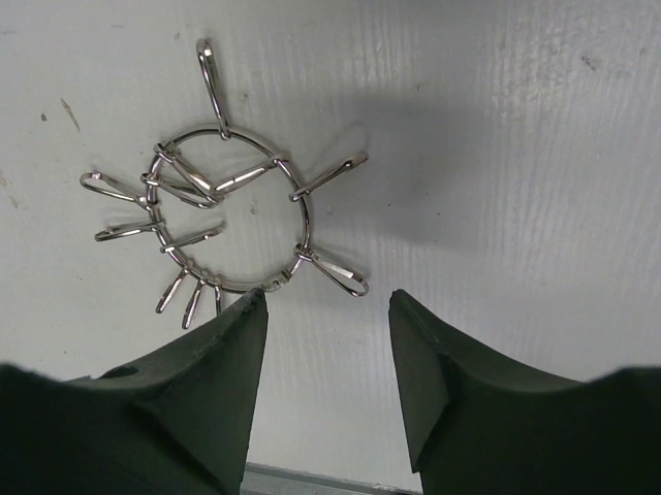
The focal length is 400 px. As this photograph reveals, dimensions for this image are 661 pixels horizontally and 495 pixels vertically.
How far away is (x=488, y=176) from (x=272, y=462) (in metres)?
0.228

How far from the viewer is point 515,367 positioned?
79 mm

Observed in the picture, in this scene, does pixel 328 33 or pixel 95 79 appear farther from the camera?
pixel 95 79

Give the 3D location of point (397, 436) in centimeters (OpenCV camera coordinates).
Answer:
(3.7, 10.7, 22.9)

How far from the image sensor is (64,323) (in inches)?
10.07

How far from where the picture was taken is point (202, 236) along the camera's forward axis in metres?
0.191

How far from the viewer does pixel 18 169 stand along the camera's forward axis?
0.688 feet

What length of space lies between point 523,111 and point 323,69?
2.94 inches

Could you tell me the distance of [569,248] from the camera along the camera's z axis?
0.160 m

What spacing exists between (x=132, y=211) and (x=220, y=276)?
0.055 meters

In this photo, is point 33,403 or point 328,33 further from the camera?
point 328,33

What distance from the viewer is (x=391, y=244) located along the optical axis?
177 mm

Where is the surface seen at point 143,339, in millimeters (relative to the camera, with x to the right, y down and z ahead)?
(-116, 55, 244)

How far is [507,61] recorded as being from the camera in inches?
5.40

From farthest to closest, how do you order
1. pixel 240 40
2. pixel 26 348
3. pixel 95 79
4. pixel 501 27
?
pixel 26 348
pixel 95 79
pixel 240 40
pixel 501 27

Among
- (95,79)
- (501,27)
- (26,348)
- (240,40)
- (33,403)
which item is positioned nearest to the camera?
(33,403)

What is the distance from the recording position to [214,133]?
172 mm

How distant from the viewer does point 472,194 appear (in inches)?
6.28

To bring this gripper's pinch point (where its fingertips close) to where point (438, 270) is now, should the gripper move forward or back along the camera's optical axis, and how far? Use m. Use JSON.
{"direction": "forward", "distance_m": 0.028}

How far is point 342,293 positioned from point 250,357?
8.4 cm

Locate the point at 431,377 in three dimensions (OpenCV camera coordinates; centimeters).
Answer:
(2.2, 2.8, 8.8)

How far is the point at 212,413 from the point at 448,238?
0.399 feet

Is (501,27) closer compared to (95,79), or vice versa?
(501,27)

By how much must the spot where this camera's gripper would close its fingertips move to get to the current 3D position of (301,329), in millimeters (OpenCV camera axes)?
(-15, 24, 61)

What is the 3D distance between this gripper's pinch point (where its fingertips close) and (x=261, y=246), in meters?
0.058

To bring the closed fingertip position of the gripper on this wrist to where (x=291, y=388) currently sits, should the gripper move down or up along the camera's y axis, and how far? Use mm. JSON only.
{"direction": "down", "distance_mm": 62}

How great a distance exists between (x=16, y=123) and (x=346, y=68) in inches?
6.65
